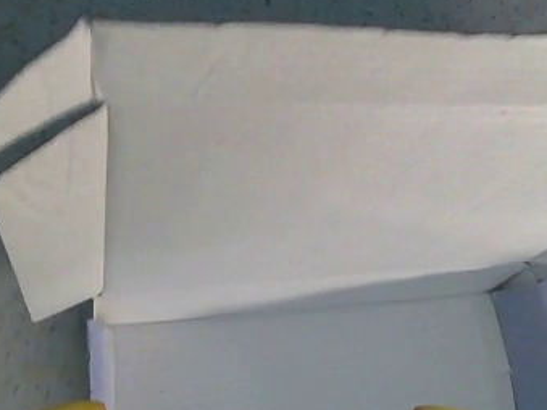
[request] the point at x=34, y=21 vs the point at x=18, y=126, which is further away
Use a full sentence.
[reply] When the point at x=34, y=21 and the point at x=18, y=126 are compared by camera distance, the farther is the point at x=34, y=21.
[request] Report the depth value at the point at x=444, y=213. Report lengths in cm. Use a full sentence.
[reply] Measured from the camera, the point at x=444, y=213 is 21 cm away.
[request] Under 6 cm from the camera, the point at x=347, y=76?
[reply] no
[request] So how far away from us is the point at x=426, y=315 in this picture, in cm? Use a full sentence.
[reply] The picture puts the point at x=426, y=315 at a depth of 32 cm.
